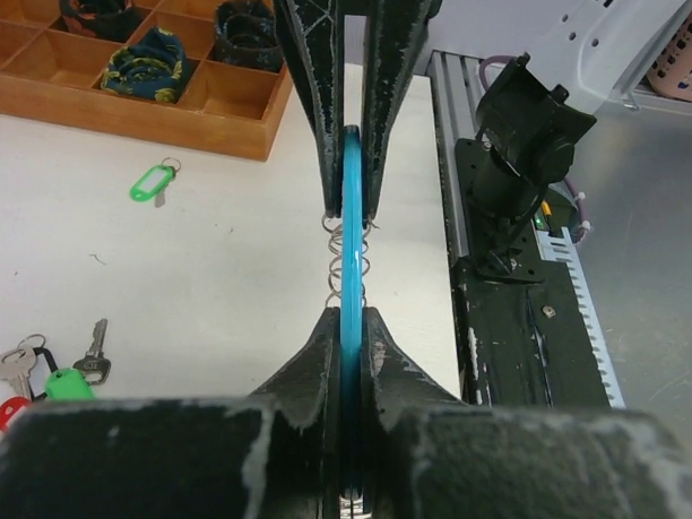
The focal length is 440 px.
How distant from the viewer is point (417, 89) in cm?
59.1

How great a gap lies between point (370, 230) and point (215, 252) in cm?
14.3

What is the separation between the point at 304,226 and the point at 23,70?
0.33 m

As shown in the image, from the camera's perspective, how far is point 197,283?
37.2 cm

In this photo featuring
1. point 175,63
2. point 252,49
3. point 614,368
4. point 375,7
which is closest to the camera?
point 375,7

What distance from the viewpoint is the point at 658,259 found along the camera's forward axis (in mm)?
461

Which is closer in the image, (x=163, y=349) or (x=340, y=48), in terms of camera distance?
(x=340, y=48)

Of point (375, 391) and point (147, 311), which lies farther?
point (147, 311)

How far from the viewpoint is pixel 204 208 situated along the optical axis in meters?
0.42

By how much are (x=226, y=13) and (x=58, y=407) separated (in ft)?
1.82

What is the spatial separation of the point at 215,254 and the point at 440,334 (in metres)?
0.21

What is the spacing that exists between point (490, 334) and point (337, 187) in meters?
0.29

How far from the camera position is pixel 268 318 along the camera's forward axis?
0.36m

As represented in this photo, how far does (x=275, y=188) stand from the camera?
1.469 ft

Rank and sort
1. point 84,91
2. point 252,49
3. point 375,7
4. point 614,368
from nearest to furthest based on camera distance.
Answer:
point 375,7 < point 614,368 < point 84,91 < point 252,49

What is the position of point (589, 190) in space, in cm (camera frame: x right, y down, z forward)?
(29.1, -8.2, 51.5)

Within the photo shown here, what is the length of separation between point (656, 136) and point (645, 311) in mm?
328

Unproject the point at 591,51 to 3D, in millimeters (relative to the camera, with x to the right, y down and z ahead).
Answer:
(178, -150, 310)

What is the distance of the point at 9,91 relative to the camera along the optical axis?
1.409ft

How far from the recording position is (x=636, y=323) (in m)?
0.41

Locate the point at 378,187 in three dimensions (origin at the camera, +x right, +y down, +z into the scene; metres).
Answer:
(0.010, -0.022, 0.136)

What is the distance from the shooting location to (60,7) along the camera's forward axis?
0.47 metres

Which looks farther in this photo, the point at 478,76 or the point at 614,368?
the point at 478,76
